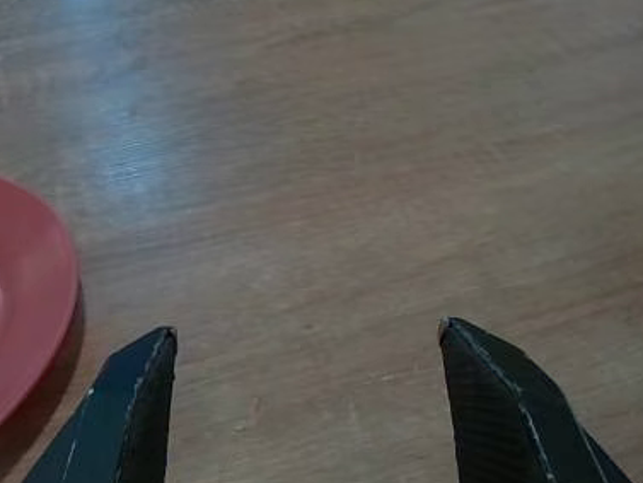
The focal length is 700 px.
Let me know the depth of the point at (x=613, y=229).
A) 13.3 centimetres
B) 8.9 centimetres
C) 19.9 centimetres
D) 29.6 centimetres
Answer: D) 29.6 centimetres
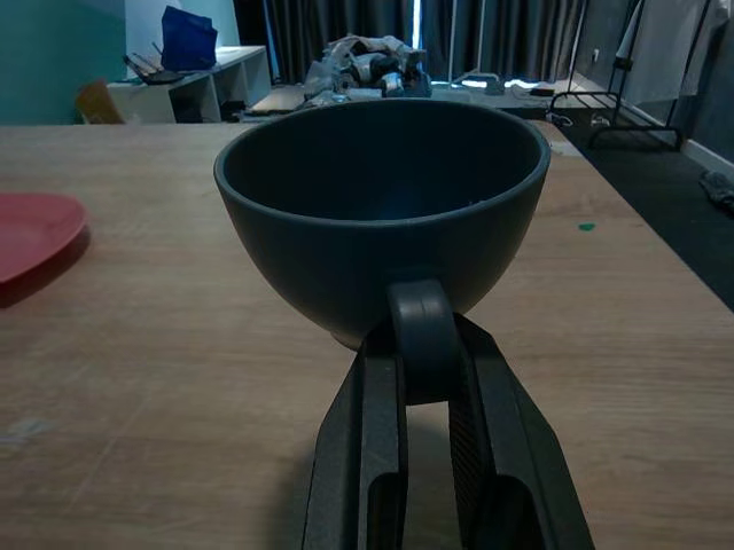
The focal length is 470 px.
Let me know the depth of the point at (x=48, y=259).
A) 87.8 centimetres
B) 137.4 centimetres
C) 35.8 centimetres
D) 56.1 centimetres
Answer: C) 35.8 centimetres
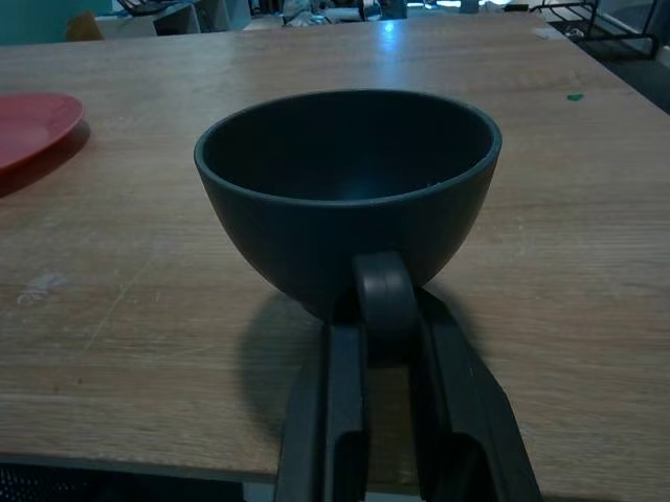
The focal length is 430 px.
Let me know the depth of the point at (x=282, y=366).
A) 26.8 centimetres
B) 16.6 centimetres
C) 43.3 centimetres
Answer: B) 16.6 centimetres
